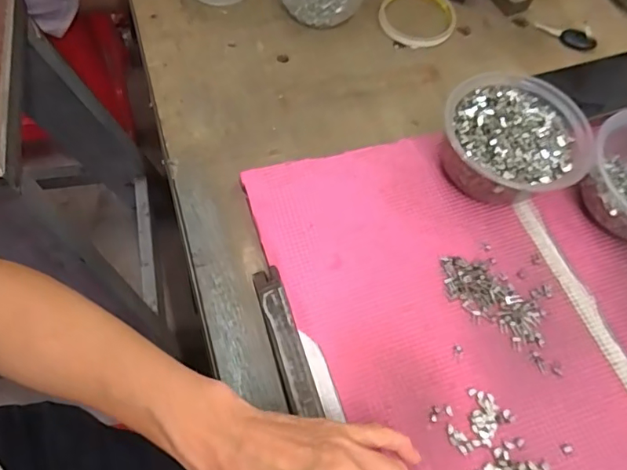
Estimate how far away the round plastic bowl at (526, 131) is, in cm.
44.3
